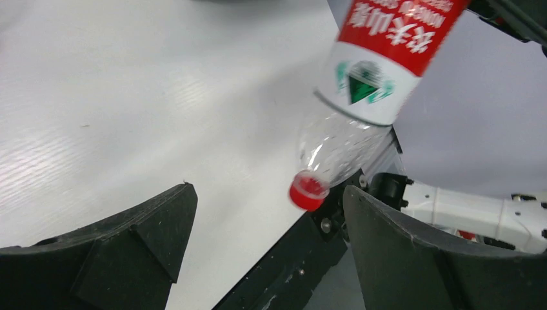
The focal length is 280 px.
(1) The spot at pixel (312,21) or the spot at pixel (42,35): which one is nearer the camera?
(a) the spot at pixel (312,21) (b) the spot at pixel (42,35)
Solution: (b)
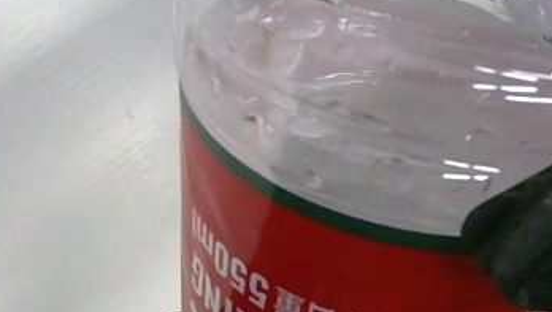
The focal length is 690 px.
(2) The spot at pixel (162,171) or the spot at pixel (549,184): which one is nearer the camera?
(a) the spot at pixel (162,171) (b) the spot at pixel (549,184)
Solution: (b)
